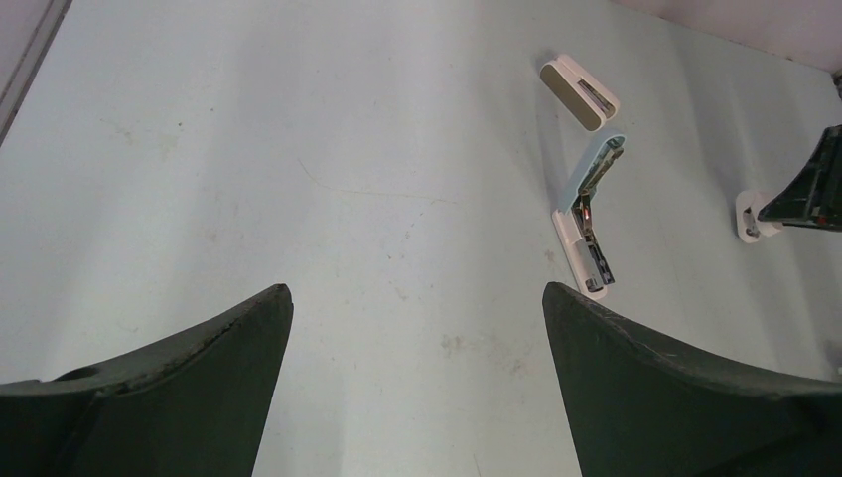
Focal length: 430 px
How wide does the white-capped stapler @ column 589, row 99 measure?
A: 48 mm B: 90 mm
A
How far does the white-capped stapler @ column 589, row 99 lie from the point of view of this shot?
A: 133 mm B: 511 mm C: 68 mm D: 260 mm
B
What is the true length of the white-capped stapler @ column 589, row 99, not its size in pixels?
A: 98 mm B: 171 mm C: 57 mm
A
